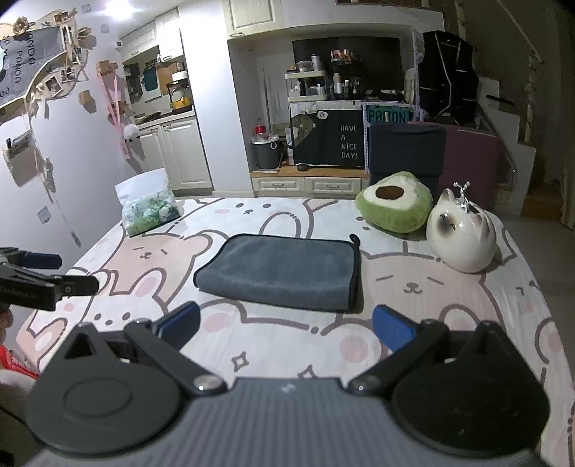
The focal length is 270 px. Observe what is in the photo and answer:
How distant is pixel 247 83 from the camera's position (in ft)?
6.765

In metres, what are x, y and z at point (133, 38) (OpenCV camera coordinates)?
(-1.564, -2.098, 1.761)

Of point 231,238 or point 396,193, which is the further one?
point 231,238

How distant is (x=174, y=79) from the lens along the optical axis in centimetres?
198.8

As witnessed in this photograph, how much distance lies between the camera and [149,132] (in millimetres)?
2347

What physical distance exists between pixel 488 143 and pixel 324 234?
1689 mm

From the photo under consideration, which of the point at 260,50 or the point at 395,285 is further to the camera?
the point at 260,50

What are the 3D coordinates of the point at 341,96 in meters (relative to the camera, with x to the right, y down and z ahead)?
(0.424, -1.166, 1.851)

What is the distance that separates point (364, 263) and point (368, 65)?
7.036 ft

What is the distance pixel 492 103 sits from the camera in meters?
1.353

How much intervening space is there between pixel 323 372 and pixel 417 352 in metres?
0.304

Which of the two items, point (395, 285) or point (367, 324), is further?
point (395, 285)

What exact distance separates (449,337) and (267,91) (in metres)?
2.660

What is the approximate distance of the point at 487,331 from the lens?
7.0 cm

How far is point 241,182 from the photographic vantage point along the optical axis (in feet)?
8.023

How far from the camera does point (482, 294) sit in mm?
388

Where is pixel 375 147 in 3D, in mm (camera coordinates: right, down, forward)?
(407, -448, 1131)

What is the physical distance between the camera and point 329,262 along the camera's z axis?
504mm

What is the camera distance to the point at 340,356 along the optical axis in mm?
352

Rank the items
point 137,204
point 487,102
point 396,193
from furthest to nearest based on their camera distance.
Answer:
1. point 487,102
2. point 137,204
3. point 396,193

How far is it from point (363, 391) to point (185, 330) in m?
0.085

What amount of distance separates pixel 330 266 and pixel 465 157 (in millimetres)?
1651

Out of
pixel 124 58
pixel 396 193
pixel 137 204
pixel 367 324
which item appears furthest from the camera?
pixel 124 58
